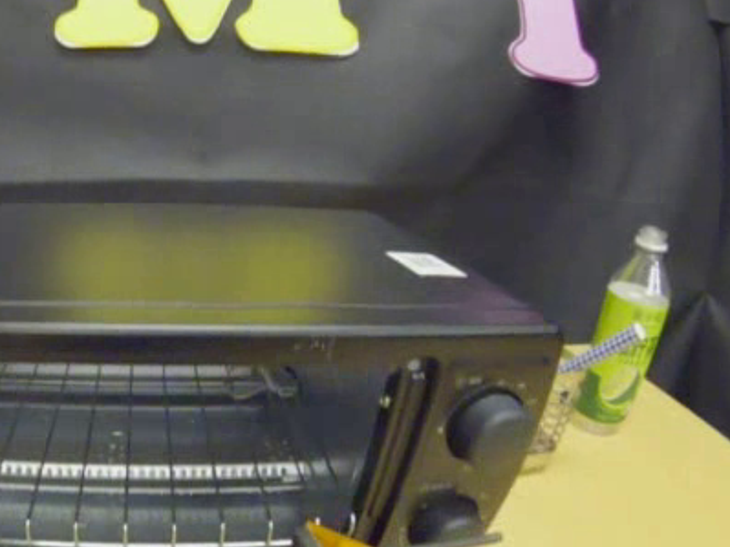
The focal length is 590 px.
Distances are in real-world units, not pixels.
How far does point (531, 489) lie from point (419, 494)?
8.59 inches

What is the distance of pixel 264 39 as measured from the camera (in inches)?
24.74

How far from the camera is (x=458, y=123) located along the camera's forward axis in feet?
2.42

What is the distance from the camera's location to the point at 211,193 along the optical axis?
0.64 meters

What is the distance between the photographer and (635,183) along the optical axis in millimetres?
887

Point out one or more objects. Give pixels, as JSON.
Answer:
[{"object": "black toaster oven", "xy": [152, 377]}, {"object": "green plastic bottle", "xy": [622, 332]}]

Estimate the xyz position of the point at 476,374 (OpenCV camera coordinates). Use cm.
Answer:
(4.7, 4.5, 23.5)

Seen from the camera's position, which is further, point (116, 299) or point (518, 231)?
point (518, 231)

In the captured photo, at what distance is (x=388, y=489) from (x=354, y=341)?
0.296 feet

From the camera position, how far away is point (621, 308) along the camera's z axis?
49.6 centimetres

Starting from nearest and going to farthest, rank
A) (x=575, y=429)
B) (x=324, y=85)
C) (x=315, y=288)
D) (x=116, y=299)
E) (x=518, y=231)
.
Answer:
(x=116, y=299), (x=315, y=288), (x=575, y=429), (x=324, y=85), (x=518, y=231)

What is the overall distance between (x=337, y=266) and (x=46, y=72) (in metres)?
0.47

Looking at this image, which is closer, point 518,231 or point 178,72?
point 178,72

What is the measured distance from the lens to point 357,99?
68.5 centimetres

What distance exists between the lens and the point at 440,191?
75.3cm

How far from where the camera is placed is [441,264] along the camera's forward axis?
32.8cm

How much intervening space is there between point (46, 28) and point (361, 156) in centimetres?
39.9

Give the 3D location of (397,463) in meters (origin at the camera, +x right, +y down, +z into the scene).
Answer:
(0.019, 0.092, 0.245)
